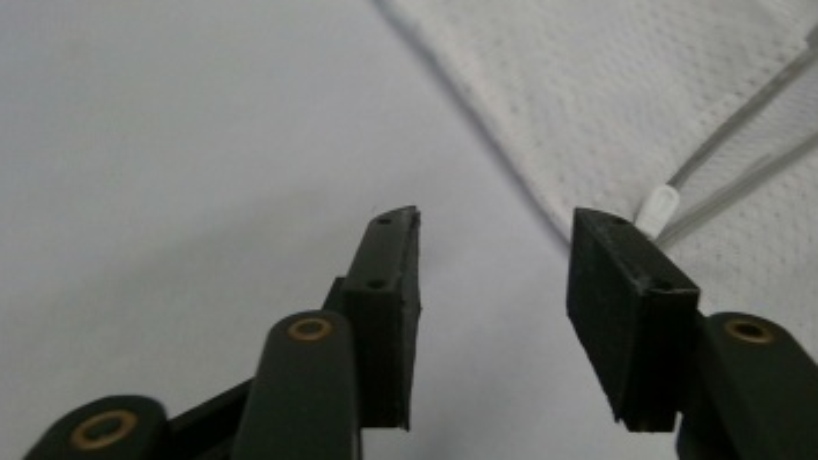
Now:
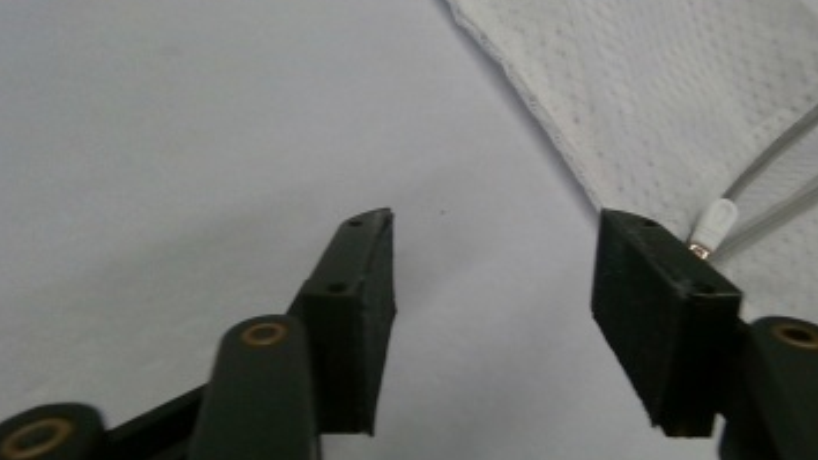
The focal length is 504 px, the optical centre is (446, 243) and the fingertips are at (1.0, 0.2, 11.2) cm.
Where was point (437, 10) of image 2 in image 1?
[367, 4]
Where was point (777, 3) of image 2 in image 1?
out of view
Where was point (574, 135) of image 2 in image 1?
[511, 125]
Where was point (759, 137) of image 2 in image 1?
[705, 122]
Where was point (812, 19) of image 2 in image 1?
[756, 4]
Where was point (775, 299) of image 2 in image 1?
[718, 285]
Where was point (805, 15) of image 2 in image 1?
out of view
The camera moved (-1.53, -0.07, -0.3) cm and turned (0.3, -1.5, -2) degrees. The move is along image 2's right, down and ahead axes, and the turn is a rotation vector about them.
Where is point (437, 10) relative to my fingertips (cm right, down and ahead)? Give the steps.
In image 1: (367, 4)
Lens distortion: small
Without the rotation = (367, 4) rotated by (-0.3, 1.5, 2) degrees = (389, 6)
Parallax in x = 389 - 437 = -48 px
Pixels from centre = 389 - 446 = -57 px
Depth = (focal length * move right - pixels from centre * move ahead) / parallax = (504 * (-1.53) - (-57) * (-0.3)) / (-48) = (-771.12 - 17.1) / (-48) = -788.22 / (-48) = 16.4 cm
Right of the camera = (x - centre x) * depth / focal length = (437 - 446) * 16.4 / 504 = -0.3 cm
Down from the camera = (y - centre y) * depth / focal length = (10 - 243) * 16.4 / 504 = -7.6 cm
From the fingertips = (right, down, depth) - fingertips = (-0.3, -7.6, 16.4) - (1.0, 0.2, 11.2) = (-1.3, -7.8, 5.2) cm
Between the fingers? no
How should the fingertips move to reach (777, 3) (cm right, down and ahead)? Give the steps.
In image 1: out of view, so can't triangulate
Depth: about 20.5 cm
Right of the camera: about 13.7 cm
Down from the camera: about -9.9 cm
From the fingertips = (right, down, depth) - fingertips = (13.7, -9.9, 20.5) - (1.0, 0.2, 11.2) = (12.7, -10.1, 9.3) cm
Between the fingers? no
